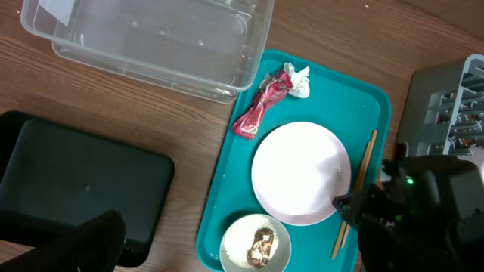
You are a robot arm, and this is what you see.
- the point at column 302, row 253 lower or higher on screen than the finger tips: lower
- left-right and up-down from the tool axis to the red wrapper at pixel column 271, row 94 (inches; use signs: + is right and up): (1.9, -1.9)
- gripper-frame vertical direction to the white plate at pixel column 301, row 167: down
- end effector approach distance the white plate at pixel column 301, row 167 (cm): 32.2
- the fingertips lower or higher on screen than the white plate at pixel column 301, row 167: lower
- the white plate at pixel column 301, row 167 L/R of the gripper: right
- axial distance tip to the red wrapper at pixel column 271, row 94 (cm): 33.9
